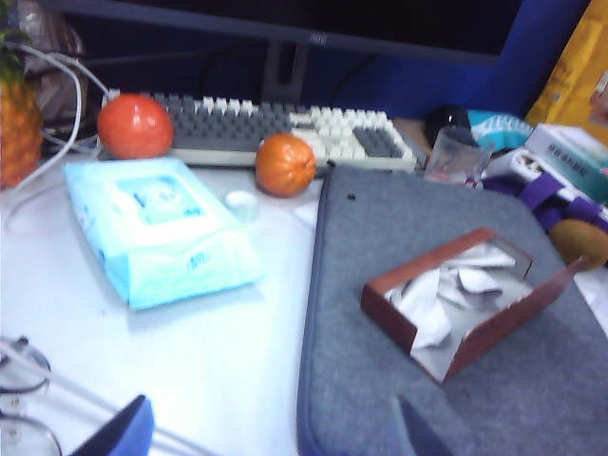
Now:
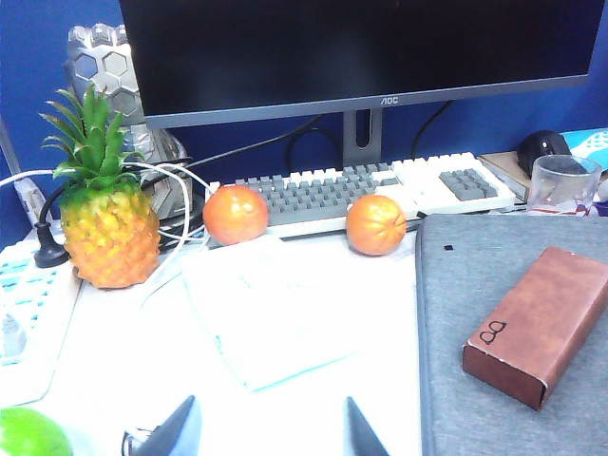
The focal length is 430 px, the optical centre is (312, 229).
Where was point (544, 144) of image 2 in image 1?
[450, 119]
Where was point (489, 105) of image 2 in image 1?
[409, 70]
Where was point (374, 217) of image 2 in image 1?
[286, 156]
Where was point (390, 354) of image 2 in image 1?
[282, 288]
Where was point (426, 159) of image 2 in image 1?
[343, 110]
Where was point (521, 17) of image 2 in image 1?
out of view
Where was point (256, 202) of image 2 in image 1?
[162, 119]
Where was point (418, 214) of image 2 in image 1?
[328, 162]
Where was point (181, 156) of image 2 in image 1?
[79, 51]
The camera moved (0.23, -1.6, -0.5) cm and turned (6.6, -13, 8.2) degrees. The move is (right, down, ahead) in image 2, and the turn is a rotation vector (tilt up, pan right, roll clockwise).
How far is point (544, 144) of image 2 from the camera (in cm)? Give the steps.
Match in image 1: (450, 119)
Lens distortion: small
Without the rotation = (450, 119) rotated by (-6.6, 13, -8.2) degrees = (547, 135)
Shift in y = 135 - 144 = -9 px, too small to triangulate
Depth ≈ 68.0 cm
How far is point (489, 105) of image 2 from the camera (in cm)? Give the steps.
Match in image 1: (409, 70)
Lens distortion: small
Without the rotation = (409, 70) rotated by (-6.6, 13, -8.2) degrees = (491, 95)
Shift in y = 95 - 105 = -10 px
Pixels from centre = 95 - 229 = -134 px
Depth = (focal length · move down - pixels from centre · move ahead) / shift = (430 · (-1.6) - (-134) · (-0.5)) / (-10) = (-688 - 67) / (-10) = -755 / (-10) = 75.5 cm
